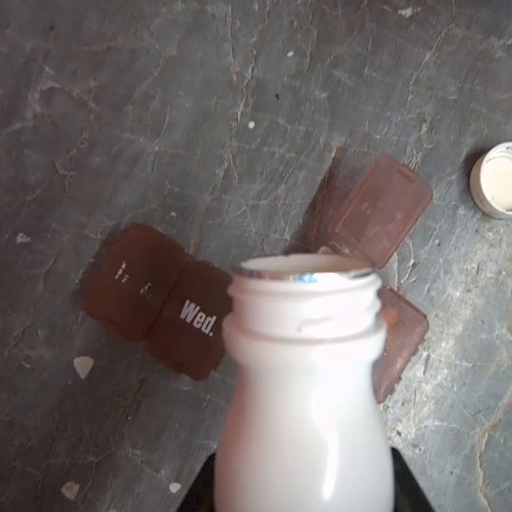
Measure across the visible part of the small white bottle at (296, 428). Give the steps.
True size: about 2.8 cm
Opposite edges: (223, 428), (384, 428)
Apparent size = 384 - 223 = 161 px
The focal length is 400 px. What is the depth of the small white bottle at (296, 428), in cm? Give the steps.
Depth = focal length * true size / apparent size = 400 * 2.8 / 161 = 7.0 cm
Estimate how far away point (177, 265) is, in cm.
16.1
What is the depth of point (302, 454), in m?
0.064
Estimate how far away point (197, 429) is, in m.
0.177
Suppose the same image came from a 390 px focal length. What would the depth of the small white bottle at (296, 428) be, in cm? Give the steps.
Depth = focal length * true size / apparent size = 390 * 2.8 / 161 = 6.8 cm
